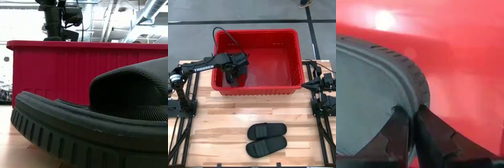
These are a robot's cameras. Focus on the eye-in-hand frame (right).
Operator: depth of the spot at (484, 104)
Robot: About 253 millimetres.
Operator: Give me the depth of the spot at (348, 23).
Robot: About 243 millimetres.
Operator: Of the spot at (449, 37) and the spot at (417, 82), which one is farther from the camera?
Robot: The spot at (449, 37).
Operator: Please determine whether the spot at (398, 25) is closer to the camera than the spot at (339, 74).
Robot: No.
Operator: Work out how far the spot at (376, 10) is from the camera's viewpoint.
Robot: About 238 millimetres.
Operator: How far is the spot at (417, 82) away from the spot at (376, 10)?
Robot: About 160 millimetres.
